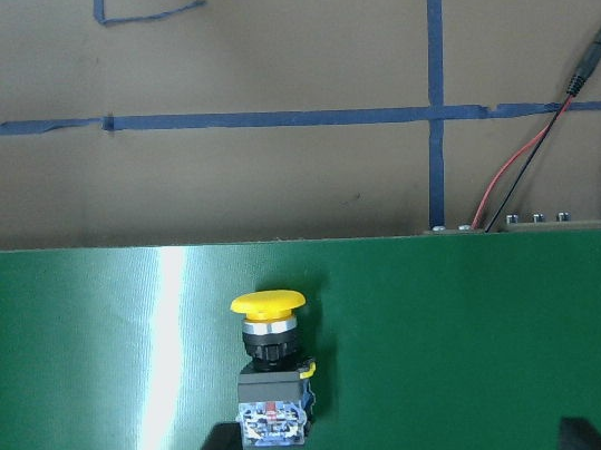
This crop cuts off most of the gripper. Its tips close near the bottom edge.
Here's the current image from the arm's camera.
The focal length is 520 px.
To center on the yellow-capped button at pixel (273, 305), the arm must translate left.
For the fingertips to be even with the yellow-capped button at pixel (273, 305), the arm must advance 11.3 cm.
